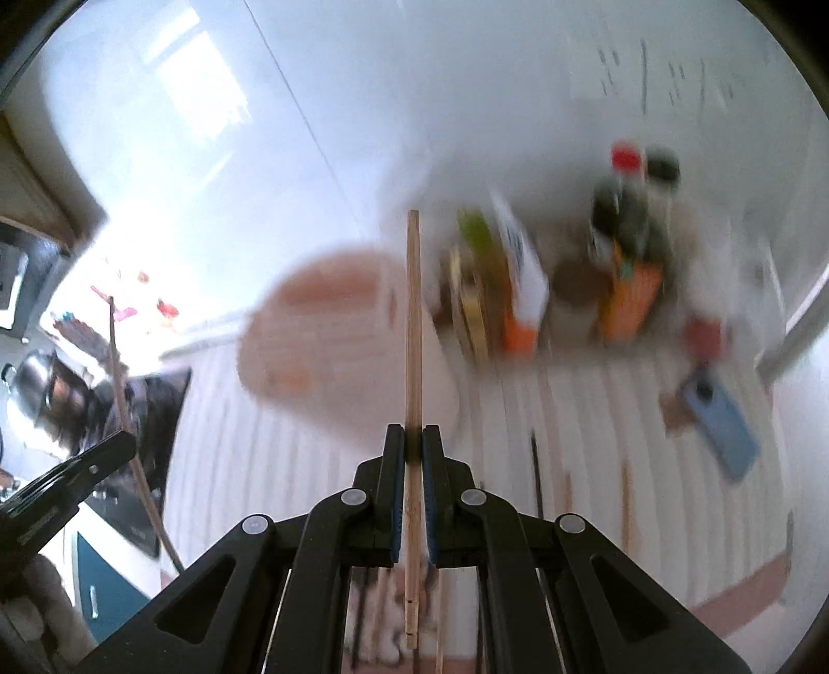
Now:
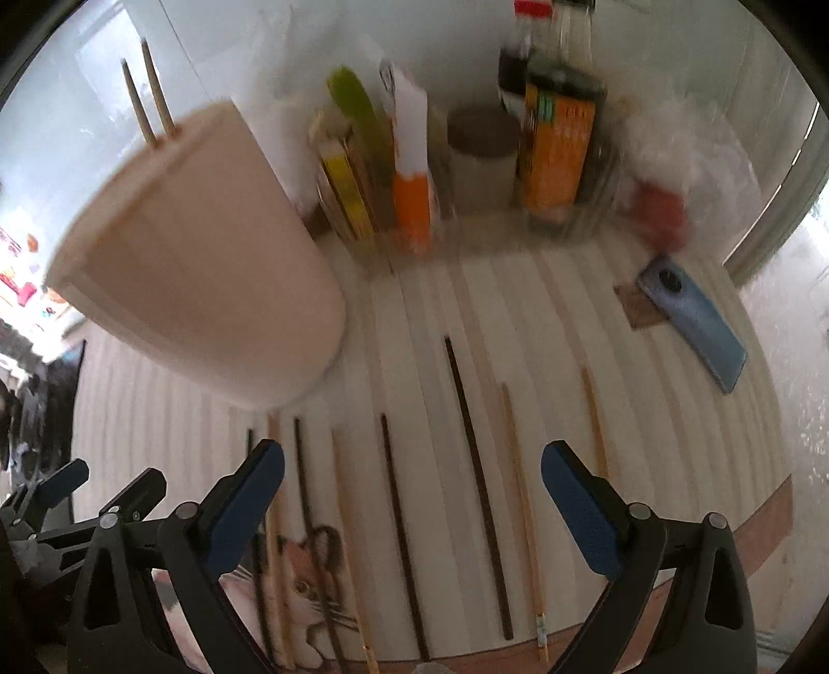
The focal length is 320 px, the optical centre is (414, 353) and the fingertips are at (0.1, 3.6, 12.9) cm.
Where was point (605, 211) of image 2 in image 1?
[663, 335]
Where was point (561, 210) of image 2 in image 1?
[629, 341]
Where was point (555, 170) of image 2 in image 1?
[627, 314]
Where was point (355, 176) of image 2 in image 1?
[482, 312]
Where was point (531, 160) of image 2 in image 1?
[609, 303]
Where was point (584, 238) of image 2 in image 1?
[642, 356]
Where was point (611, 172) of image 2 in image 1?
[671, 308]
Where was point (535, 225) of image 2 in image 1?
[607, 348]
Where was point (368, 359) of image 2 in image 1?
[473, 444]
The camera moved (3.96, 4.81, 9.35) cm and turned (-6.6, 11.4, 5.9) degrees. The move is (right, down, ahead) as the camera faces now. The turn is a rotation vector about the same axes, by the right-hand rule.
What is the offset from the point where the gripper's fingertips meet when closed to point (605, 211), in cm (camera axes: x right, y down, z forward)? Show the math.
In image 1: (663, 335)
Lens distortion: too large to triangulate
Estimated depth ≈ 23.8 cm
Right of the camera ≈ 17.8 cm
Down from the camera ≈ -13.2 cm
From the fingertips = (right, down, depth) - fingertips = (17.8, -13.2, 23.8) - (0.1, 3.6, 12.9) = (17.7, -16.8, 10.9) cm
Would closing now pinch that exact spot? no
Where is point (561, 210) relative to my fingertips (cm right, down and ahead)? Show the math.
In image 1: (629, 341)
Lens distortion: too large to triangulate
Estimated depth ≈ 22.3 cm
Right of the camera ≈ 12.0 cm
Down from the camera ≈ -11.6 cm
From the fingertips = (right, down, depth) - fingertips = (12.0, -11.6, 22.3) - (0.1, 3.6, 12.9) = (11.9, -15.2, 9.4) cm
Would closing now pinch that exact spot? no
